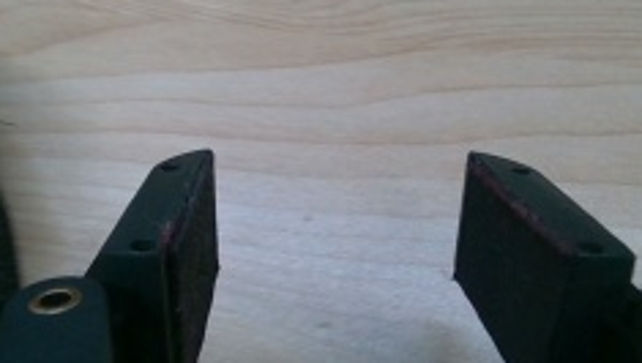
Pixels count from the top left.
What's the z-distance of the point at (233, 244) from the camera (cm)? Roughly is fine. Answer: 14 centimetres
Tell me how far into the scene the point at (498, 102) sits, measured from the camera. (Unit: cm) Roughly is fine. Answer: 16 centimetres
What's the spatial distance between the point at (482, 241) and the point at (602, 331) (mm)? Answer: 25 millimetres
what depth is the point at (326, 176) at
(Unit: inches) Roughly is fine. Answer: 6 inches
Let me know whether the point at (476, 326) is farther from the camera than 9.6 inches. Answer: No
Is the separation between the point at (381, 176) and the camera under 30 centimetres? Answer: Yes
